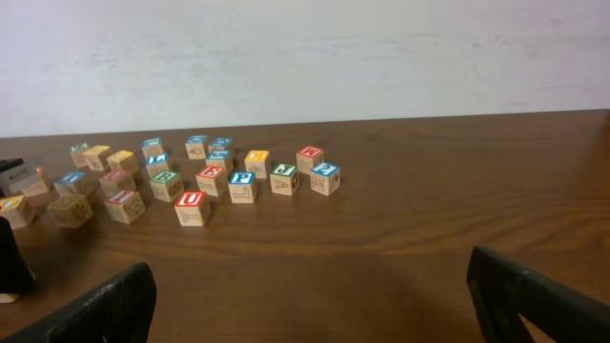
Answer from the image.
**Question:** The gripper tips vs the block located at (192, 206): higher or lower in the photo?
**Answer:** In the photo, the gripper tips appear lower than the block located at (192, 206).

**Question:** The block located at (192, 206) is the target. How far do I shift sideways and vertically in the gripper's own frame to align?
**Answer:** The sideways and vertical offset from the gripper's axis to the block located at (192, 206) is 129 mm left and 116 mm down.

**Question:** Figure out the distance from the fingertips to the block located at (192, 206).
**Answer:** Measured at the fingertips, my distance to the block located at (192, 206) is 293 mm.

